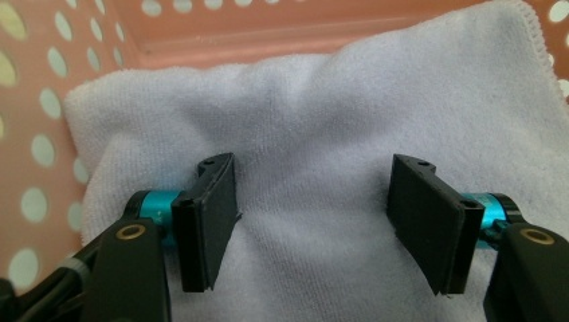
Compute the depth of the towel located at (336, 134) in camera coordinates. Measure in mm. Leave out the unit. 105
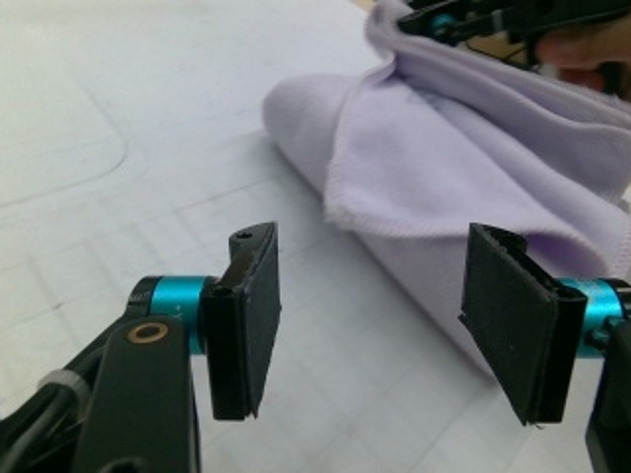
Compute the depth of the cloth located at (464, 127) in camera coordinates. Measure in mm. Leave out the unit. 210
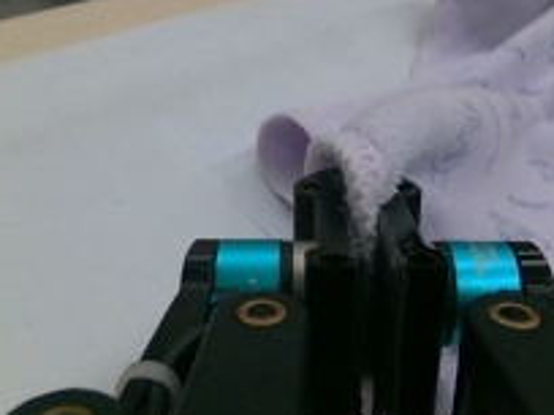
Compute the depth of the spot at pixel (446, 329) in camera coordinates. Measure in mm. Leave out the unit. 82
